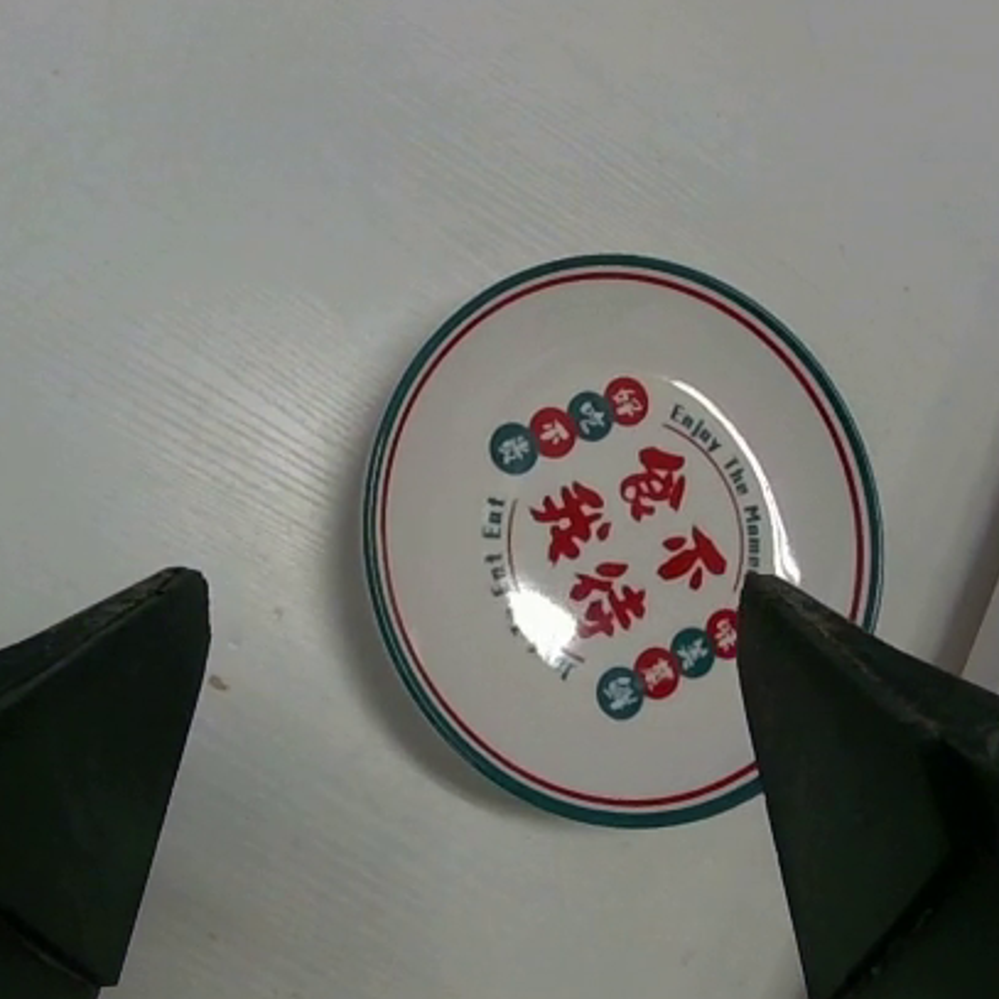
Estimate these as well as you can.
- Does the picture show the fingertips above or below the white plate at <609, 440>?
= below
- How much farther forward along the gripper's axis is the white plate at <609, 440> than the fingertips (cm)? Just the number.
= 15.7
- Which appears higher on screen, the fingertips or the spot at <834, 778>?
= the fingertips
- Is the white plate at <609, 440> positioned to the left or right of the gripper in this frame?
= right
